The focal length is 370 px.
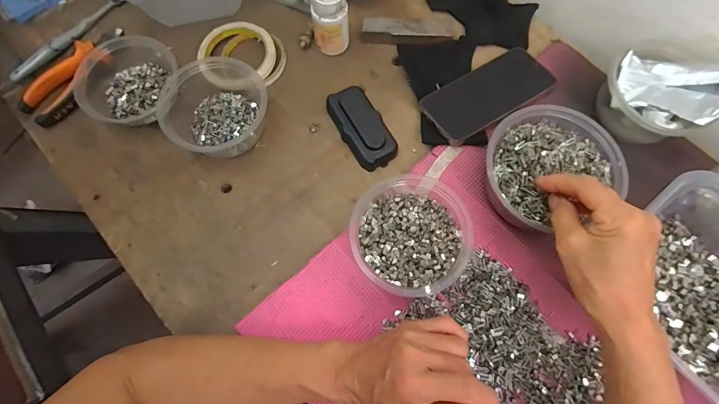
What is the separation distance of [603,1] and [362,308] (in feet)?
1.548

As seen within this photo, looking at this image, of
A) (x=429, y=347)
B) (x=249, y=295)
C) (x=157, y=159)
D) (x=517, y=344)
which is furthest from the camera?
(x=157, y=159)

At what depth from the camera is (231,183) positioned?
441 millimetres

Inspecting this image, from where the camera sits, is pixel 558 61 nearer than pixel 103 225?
No

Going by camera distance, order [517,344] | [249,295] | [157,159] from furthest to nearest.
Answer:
1. [157,159]
2. [249,295]
3. [517,344]

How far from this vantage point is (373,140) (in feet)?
1.415

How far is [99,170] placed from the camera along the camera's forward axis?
43.6cm

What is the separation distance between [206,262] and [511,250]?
0.337 m

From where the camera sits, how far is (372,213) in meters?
0.372

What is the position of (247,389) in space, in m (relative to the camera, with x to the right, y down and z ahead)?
(-0.098, 0.164, 0.324)

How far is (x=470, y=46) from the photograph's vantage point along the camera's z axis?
49.4 cm

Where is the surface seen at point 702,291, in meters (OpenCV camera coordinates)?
(0.354, 0.093, 0.380)

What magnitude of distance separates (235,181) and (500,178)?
298mm

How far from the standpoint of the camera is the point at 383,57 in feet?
1.623

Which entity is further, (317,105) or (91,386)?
(317,105)

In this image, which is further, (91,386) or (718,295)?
(718,295)

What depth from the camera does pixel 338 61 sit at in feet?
1.622

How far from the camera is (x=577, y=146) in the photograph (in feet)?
1.257

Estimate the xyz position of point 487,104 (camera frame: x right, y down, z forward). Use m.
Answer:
(0.159, -0.121, 0.459)

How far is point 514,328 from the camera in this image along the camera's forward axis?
0.364m

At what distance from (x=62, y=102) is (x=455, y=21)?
0.500 m

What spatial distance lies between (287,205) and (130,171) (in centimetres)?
19.2

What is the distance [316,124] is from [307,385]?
296 mm
